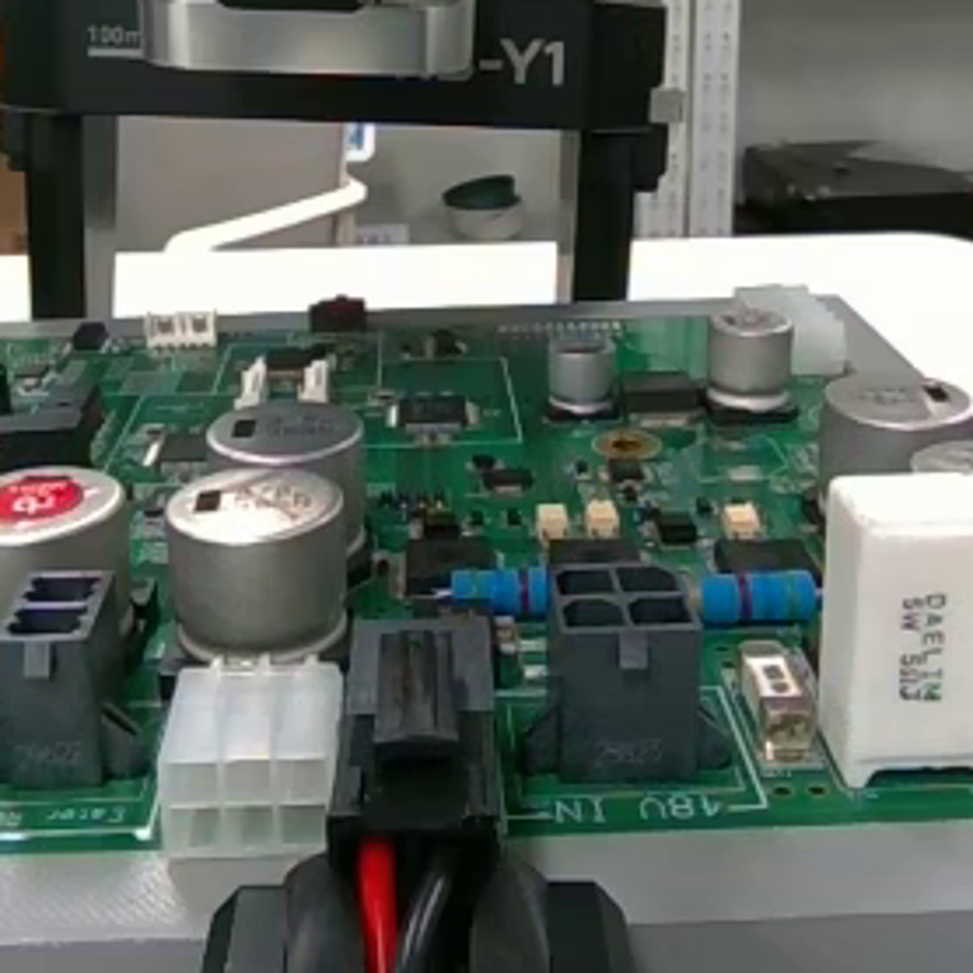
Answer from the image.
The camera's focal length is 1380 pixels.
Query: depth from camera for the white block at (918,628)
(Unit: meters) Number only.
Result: 0.118
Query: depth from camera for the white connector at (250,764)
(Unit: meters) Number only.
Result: 0.111
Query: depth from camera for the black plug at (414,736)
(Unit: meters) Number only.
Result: 0.108
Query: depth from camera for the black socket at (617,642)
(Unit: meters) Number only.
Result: 0.119
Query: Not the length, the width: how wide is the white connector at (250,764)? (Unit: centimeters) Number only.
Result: 1.4
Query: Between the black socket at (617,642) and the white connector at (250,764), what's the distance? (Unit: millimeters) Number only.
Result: 33
